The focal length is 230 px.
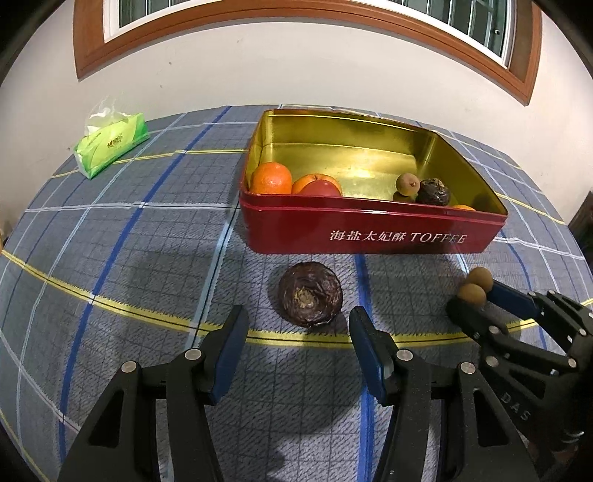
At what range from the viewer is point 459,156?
20.7cm

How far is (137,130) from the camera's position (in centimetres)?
27.9

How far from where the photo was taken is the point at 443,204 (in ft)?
0.638

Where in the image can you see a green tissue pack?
(111,148)

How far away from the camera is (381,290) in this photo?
150 millimetres

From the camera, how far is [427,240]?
15.9cm

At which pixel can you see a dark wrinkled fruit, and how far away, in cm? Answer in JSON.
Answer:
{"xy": [310, 295], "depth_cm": 12.0}

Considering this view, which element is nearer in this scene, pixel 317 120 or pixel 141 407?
pixel 141 407

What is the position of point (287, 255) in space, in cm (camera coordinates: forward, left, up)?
(16.6, 0.7, -0.3)

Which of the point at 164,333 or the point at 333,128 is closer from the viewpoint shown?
the point at 164,333

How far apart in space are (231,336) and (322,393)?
0.063 metres

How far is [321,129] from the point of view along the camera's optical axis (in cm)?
25.8

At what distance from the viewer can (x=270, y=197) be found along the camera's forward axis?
0.422 feet

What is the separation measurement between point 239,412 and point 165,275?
109mm

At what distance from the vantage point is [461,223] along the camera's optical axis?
0.143 metres

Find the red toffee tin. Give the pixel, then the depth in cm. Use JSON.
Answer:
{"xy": [371, 230], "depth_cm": 14.9}

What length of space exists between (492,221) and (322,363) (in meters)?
0.183

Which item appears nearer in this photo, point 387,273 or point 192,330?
point 192,330

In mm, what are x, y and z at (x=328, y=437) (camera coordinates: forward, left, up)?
(92, -17, -100)

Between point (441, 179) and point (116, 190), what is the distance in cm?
42.9
